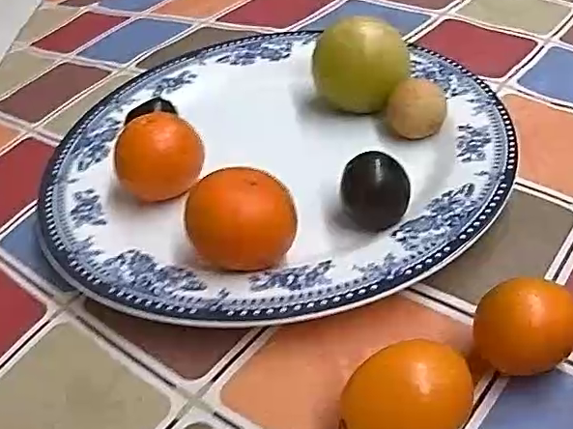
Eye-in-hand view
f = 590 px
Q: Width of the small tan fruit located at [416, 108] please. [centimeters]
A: About 2.7 cm
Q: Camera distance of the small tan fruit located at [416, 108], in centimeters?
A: About 25.4 cm
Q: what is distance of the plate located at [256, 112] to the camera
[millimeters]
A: About 297 mm
